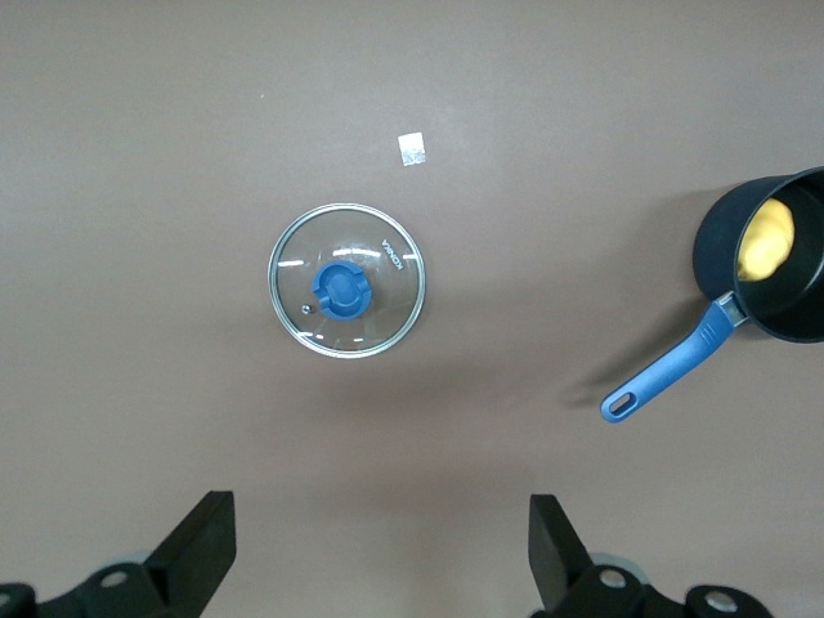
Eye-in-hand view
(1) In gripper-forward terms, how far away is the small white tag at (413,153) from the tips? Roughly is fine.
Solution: approximately 0.38 m
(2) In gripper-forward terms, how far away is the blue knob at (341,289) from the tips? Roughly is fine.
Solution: approximately 0.34 m
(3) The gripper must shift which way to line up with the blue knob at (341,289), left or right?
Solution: left
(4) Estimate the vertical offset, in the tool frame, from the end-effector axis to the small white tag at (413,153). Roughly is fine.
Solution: up 0.20 m
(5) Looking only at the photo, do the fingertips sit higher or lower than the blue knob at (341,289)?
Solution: lower
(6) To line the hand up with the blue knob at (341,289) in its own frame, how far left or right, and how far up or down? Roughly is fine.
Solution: left 0.06 m, then up 0.06 m
